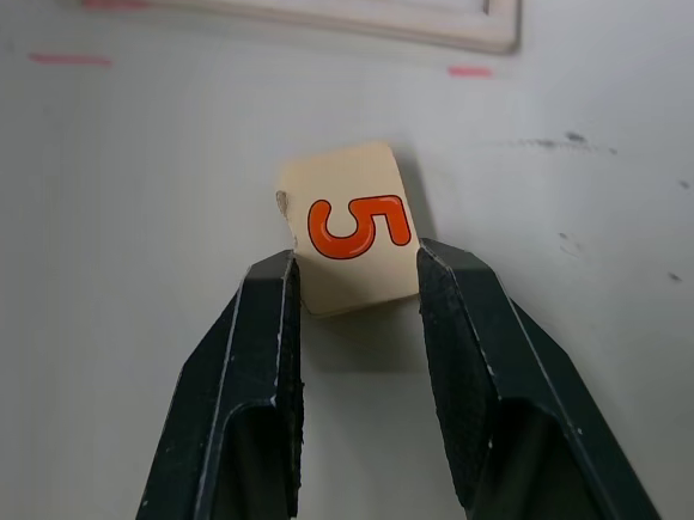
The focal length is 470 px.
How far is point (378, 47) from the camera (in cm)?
12.4
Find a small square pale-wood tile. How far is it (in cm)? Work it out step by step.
Position in the image: (347, 228)
Endpoints: (330, 150), (369, 305)
Size in pixels = √((369 − 330)² + (305 − 150)²) = 160 px
Actual size ≈ 3.6 cm
Distance = focal length × actual size ÷ size in pixels = 470 × 3.6 ÷ 160 = 10.6 cm
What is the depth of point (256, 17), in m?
0.128
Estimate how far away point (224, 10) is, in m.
0.128
